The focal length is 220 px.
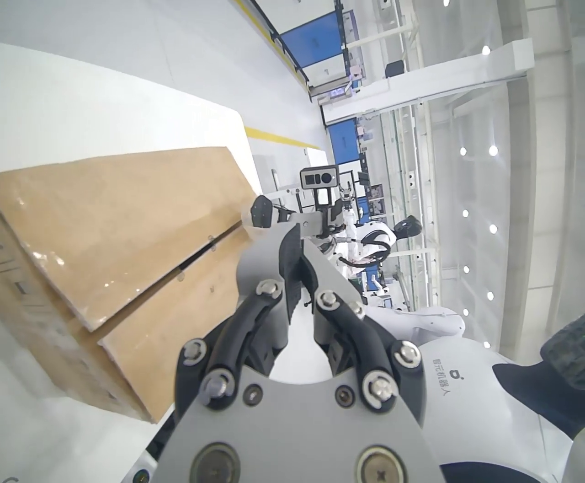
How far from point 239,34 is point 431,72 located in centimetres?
411.0

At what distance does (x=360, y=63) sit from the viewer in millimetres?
5154

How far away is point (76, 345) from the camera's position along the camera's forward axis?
0.15 metres

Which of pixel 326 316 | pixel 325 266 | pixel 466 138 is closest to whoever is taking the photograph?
pixel 326 316

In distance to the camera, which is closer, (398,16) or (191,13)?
(191,13)

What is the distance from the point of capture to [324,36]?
3.46 meters

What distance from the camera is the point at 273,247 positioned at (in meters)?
0.11

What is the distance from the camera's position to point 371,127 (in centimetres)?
626.8

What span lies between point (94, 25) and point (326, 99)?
5.85 meters

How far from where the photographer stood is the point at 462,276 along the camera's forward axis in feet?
19.69

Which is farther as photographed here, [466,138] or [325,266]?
[466,138]

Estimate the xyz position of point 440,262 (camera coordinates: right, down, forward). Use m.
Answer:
(4.037, 0.612, 6.130)

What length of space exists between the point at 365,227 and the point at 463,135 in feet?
16.98

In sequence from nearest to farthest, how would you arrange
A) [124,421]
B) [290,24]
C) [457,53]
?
[124,421] < [290,24] < [457,53]

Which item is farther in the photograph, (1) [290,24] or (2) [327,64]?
(2) [327,64]

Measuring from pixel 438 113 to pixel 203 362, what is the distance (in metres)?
7.14

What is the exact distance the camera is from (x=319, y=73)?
4678 millimetres

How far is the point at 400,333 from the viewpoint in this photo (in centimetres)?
58.2

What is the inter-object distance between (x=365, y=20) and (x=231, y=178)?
257.08 inches

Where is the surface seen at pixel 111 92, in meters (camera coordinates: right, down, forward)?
(-0.318, -0.251, 0.344)

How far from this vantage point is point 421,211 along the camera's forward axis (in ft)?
20.28

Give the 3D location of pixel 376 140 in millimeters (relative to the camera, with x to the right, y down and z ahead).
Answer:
(2268, -2942, 6326)

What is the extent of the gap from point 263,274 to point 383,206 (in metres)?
6.79
